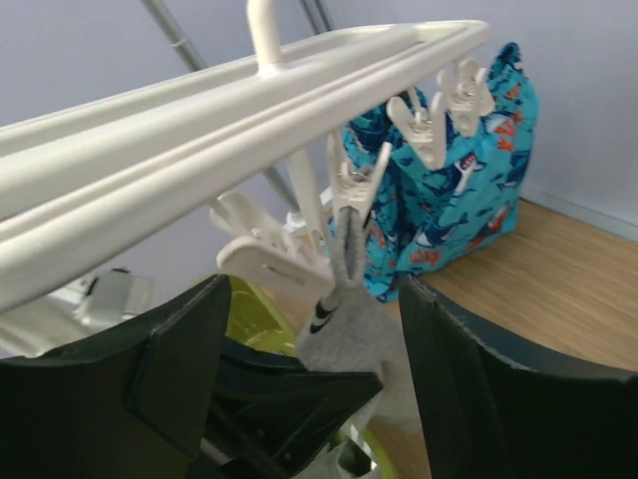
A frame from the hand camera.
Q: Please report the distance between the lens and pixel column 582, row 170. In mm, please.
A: 501 millimetres
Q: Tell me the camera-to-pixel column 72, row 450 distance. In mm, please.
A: 61 millimetres
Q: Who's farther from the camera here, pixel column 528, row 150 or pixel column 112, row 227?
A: Pixel column 528, row 150
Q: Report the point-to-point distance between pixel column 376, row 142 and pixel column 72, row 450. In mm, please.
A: 331 millimetres
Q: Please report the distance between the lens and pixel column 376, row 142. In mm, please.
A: 355 millimetres
